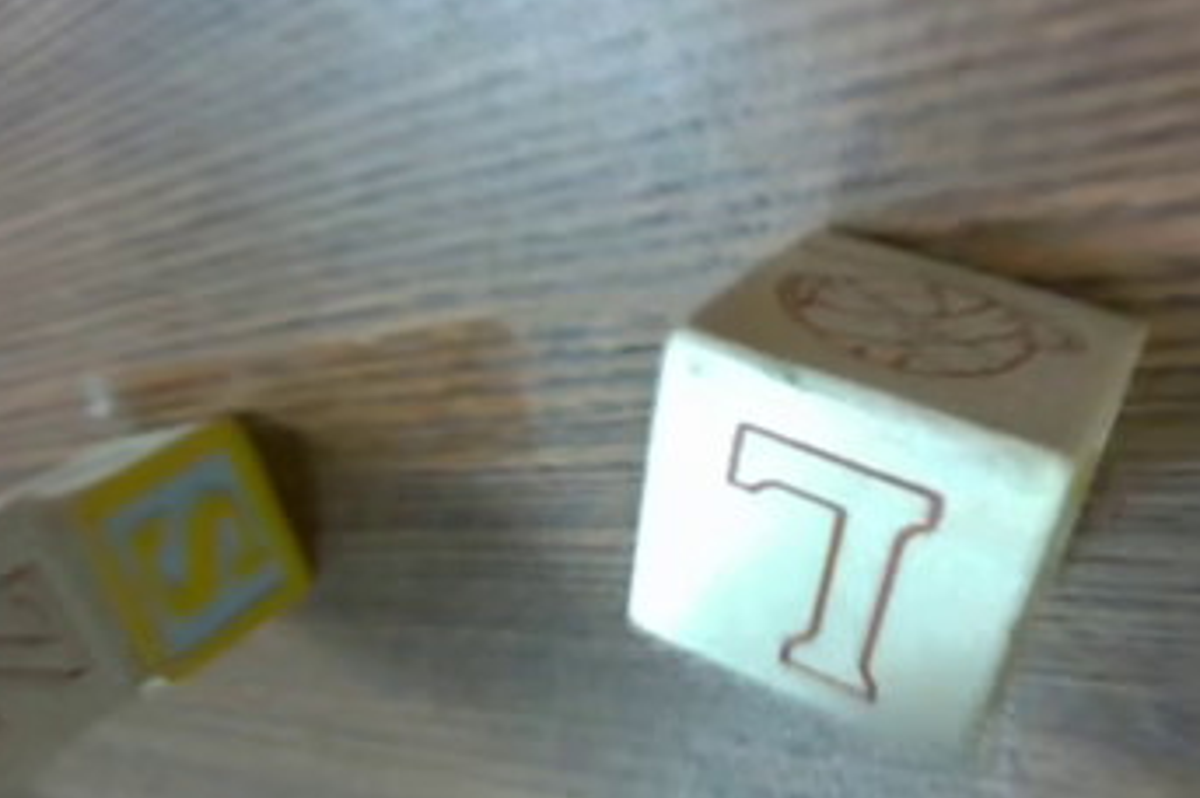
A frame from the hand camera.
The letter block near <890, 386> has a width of 3 centimeters.
